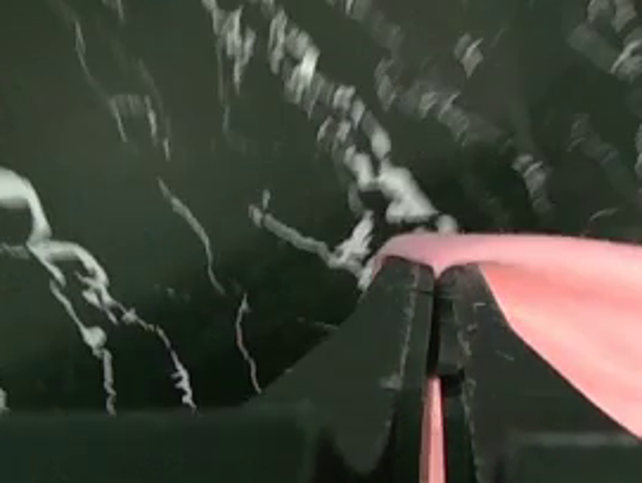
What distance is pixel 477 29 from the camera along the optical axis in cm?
44.4

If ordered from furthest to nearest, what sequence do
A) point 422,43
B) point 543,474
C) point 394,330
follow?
point 422,43 > point 394,330 > point 543,474

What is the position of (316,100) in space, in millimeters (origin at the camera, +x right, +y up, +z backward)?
(-1, 64, -416)

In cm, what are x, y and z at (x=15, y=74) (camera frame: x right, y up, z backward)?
(-12.4, 6.9, -39.5)

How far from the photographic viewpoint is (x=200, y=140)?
0.401 metres

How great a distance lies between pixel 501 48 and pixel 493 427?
0.386m

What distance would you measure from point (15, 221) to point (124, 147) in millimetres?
51

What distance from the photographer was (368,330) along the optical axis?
0.363ft

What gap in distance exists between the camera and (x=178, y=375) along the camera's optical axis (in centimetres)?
37.2

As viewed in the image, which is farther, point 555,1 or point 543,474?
point 555,1

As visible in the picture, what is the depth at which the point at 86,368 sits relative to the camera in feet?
1.203

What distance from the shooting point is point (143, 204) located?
38.8 cm

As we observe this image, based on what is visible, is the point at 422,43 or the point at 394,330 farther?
the point at 422,43

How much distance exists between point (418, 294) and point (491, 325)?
0.015m

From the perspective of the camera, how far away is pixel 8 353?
363mm

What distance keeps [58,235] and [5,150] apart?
41 mm

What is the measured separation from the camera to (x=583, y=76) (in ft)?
1.471

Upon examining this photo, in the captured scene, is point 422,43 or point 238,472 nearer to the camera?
point 238,472

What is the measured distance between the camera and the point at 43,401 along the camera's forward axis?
0.361 metres

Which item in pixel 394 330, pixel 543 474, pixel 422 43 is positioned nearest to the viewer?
pixel 543 474

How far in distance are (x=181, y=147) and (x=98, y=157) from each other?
0.033 metres

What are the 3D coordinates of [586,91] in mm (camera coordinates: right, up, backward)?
(133, 75, -446)

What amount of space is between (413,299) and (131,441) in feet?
0.283
